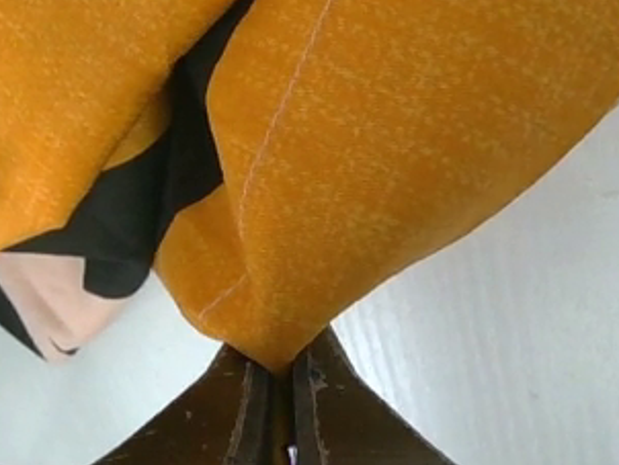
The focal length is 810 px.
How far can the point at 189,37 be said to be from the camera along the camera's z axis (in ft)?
0.426

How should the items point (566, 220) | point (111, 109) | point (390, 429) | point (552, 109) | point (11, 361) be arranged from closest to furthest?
point (390, 429)
point (552, 109)
point (111, 109)
point (566, 220)
point (11, 361)

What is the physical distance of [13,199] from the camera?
0.155 metres

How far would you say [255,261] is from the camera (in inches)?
4.73

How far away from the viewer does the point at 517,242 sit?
0.660ft

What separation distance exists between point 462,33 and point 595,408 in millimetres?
151

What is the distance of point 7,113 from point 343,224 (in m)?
0.070

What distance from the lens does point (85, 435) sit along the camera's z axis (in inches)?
13.67

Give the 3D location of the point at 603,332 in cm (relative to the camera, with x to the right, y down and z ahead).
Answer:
(7.6, 2.6, 20.7)

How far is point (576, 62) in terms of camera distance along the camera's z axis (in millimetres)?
107

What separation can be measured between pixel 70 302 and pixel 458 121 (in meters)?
0.179

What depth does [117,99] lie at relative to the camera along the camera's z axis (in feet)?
0.451

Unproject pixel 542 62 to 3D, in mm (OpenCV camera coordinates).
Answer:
(31, -23, 107)

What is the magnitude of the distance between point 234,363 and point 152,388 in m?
0.202

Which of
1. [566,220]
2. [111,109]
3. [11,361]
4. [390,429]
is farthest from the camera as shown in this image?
[11,361]

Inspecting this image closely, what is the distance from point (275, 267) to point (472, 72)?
0.129 feet

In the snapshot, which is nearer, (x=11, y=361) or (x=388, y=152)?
(x=388, y=152)

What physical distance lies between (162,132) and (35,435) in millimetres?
258

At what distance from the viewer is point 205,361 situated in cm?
28.1

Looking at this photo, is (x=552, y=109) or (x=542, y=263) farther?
(x=542, y=263)

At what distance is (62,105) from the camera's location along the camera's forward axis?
5.51 inches

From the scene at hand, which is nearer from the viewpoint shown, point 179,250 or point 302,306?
point 302,306

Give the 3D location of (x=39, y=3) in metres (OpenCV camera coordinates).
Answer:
(-0.045, -0.038, 0.132)
